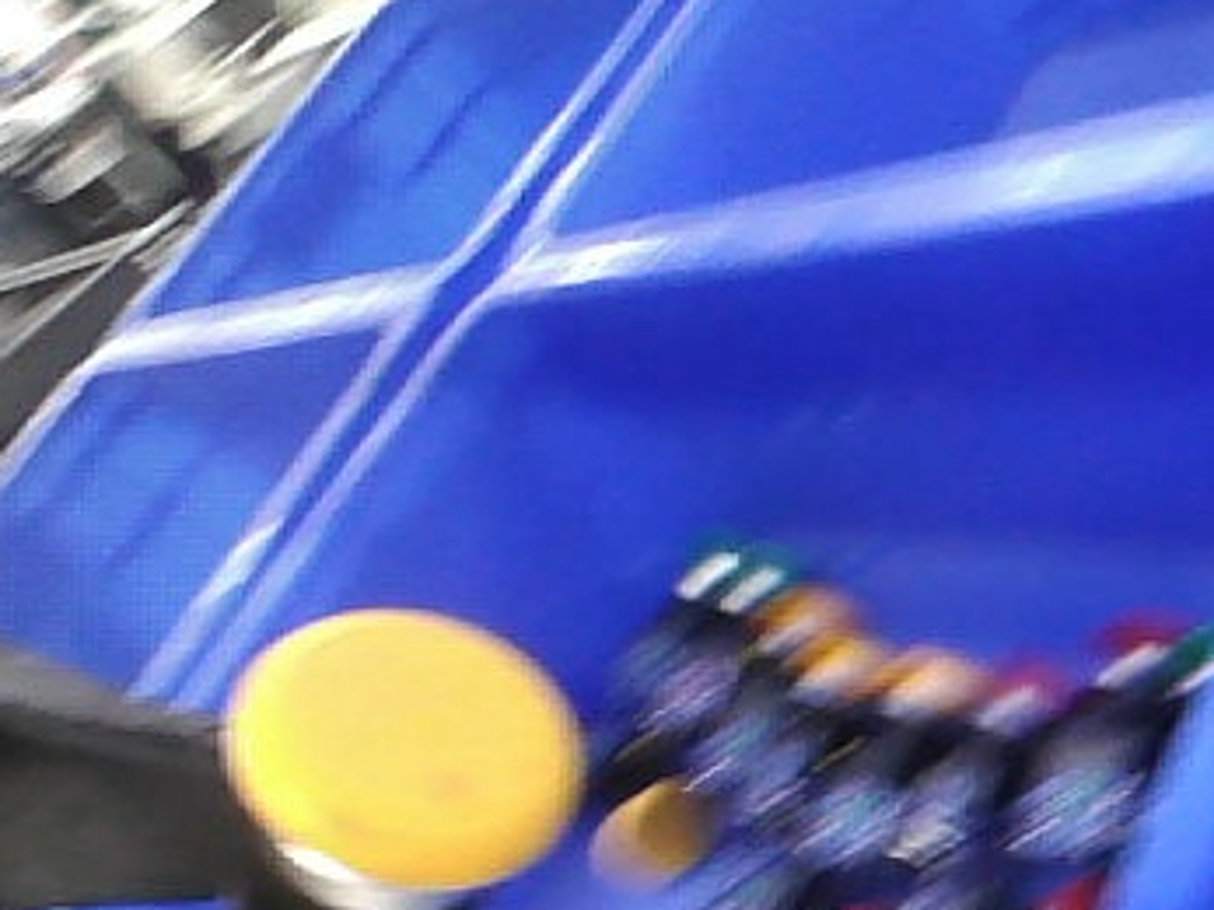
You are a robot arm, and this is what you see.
Before I pick it up, is the yellow button at x=400, y=743 wider than 20 millimetres? Reply YES or NO.
Answer: YES.
What distance separates the yellow button at x=400, y=743 from the camera?
Answer: Approx. 192 millimetres.
